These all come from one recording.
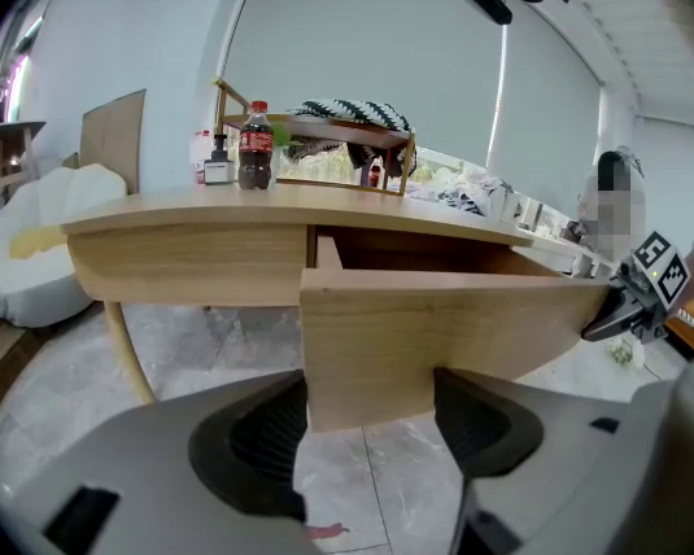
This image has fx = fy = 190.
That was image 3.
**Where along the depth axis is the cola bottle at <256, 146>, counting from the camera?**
Approx. 29.3 centimetres

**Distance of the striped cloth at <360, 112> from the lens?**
Approx. 50.2 centimetres

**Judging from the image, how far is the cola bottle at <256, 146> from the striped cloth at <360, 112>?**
Approx. 40.1 centimetres

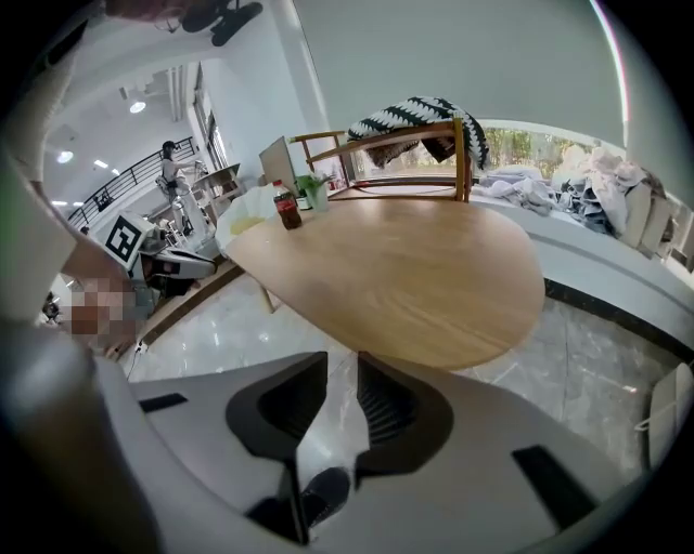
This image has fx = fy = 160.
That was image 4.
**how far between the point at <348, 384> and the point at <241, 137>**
Approx. 279.4 centimetres

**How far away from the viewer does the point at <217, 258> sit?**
Approx. 147.9 centimetres

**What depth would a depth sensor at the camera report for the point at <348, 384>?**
Approx. 51.5 centimetres

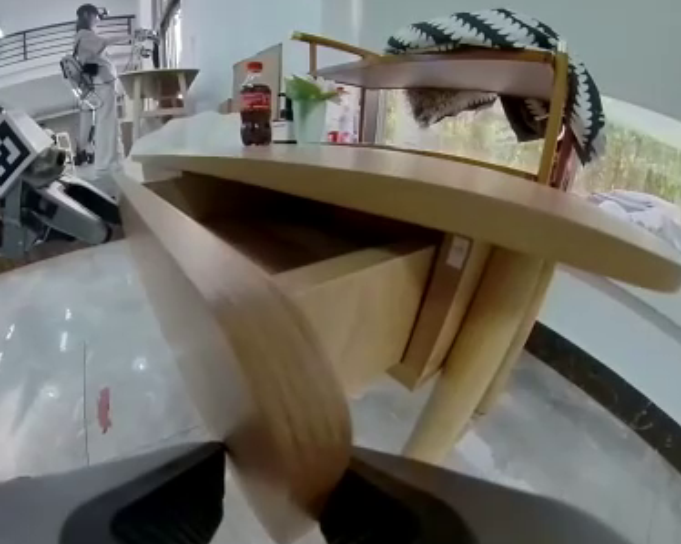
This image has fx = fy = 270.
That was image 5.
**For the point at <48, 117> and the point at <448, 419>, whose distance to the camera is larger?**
The point at <48, 117>

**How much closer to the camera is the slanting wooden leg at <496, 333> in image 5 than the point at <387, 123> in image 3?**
37.3 centimetres

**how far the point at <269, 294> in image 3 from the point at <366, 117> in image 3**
Approx. 60.6 centimetres

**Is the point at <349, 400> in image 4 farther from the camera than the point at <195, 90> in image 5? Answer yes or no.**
No

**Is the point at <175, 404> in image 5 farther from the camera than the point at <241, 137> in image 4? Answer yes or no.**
No

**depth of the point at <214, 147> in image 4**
Approx. 320.9 centimetres

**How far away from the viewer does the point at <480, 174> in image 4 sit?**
Approx. 69.1 centimetres

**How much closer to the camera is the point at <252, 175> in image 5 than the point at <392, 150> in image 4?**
52.2 centimetres

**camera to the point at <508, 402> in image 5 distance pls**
Approx. 60.4 centimetres

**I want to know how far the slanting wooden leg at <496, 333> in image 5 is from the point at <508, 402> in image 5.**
Approx. 60.6 centimetres

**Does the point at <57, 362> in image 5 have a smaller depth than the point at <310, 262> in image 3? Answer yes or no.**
No

